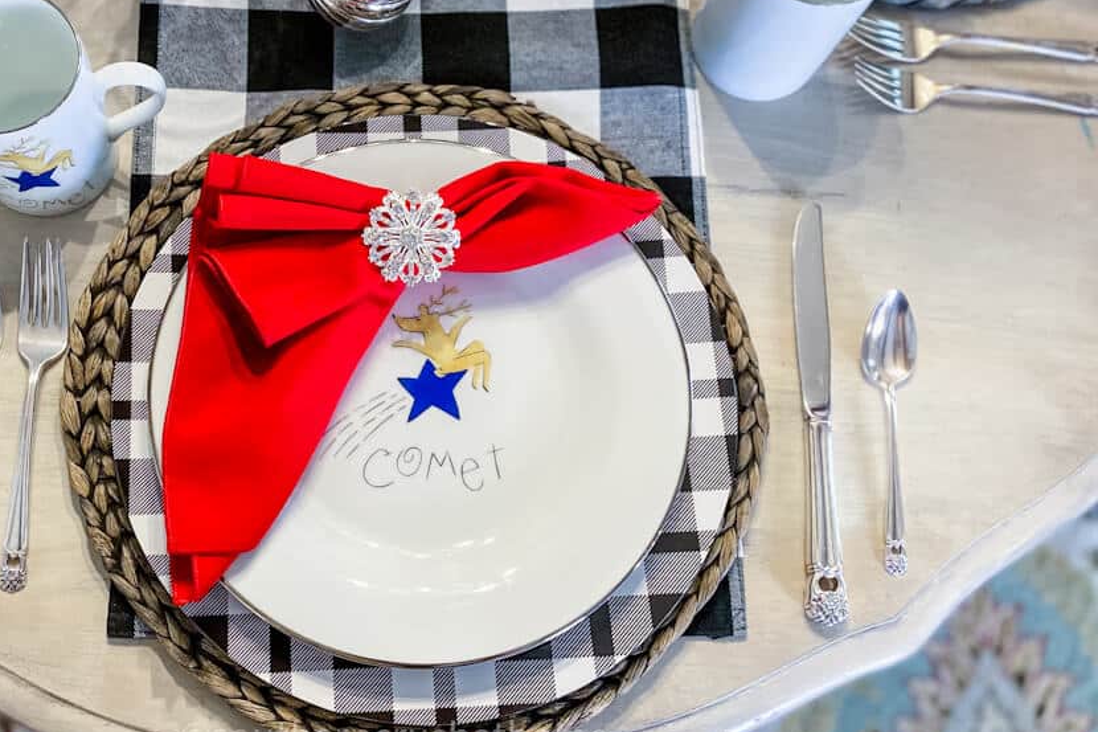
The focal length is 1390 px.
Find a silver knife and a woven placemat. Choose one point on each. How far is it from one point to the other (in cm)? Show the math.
Silver knife: at (816, 420), depth ~ 75.7 cm
Woven placemat: at (109, 495), depth ~ 72.0 cm
Difference in the image plane ~ 37.9 cm
Depth difference = 75.7 - 72.0 = 3.7 cm
Straight-line distance = sqrt(difference in the image plane**2 + depth difference**2) = sqrt(37.9**2 + 3.7**2) = 38.1 cm
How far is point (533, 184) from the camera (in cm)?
71.0
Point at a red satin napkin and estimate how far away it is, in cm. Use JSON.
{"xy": [316, 324], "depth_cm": 71.4}
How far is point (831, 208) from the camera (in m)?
0.806
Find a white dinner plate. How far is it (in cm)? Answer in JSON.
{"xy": [475, 453], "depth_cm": 72.1}
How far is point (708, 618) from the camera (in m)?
0.735
